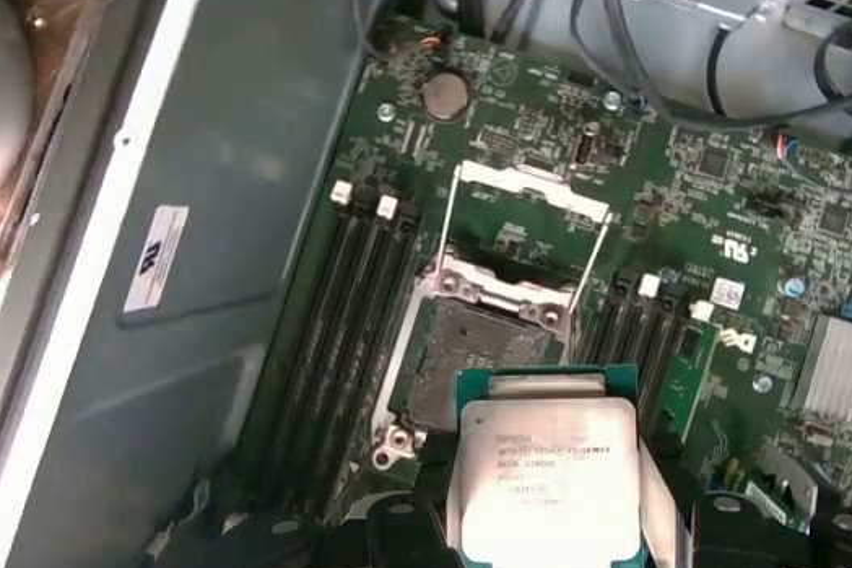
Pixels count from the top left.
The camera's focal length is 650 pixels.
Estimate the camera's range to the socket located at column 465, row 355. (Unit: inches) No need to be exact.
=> 11in.
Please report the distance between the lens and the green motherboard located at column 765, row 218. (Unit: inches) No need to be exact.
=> 11in.
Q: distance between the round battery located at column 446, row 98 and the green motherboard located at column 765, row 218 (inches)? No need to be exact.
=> 6in.
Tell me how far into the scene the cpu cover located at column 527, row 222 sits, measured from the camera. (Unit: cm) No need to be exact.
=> 29cm.
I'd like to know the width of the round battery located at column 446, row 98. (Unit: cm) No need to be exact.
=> 2cm.
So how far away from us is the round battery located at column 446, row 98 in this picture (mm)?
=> 283mm.
